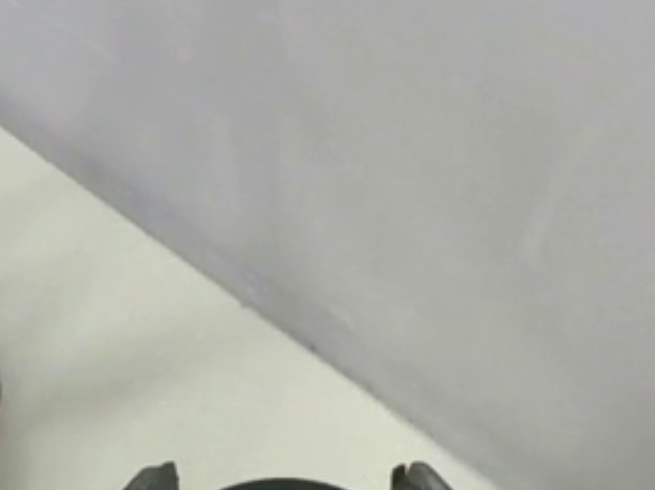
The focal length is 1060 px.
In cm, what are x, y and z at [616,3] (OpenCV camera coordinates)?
(9.1, -7.5, 34.8)

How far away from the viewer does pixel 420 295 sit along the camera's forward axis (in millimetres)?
474

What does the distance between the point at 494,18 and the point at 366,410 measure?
199 mm

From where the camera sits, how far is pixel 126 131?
0.584 m

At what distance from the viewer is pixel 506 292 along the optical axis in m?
0.435

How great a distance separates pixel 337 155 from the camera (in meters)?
0.473

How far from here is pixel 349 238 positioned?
0.492m

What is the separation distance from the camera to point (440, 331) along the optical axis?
0.475 metres

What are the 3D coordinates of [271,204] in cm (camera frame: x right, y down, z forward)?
(-2.8, -1.8, 52.3)

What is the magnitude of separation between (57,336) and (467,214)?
22.1cm

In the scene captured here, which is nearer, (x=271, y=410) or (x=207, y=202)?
(x=271, y=410)

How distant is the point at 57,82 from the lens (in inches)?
24.21

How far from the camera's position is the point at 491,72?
1.295 ft

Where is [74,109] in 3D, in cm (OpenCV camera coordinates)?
(-14.5, -7.6, 61.4)

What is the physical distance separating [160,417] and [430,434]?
0.417ft

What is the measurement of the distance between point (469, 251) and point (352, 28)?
10.1 centimetres

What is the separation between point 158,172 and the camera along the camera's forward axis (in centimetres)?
58.1

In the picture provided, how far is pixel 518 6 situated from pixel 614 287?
107 millimetres

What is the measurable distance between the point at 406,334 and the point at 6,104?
326mm

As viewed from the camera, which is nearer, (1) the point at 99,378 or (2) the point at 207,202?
(1) the point at 99,378
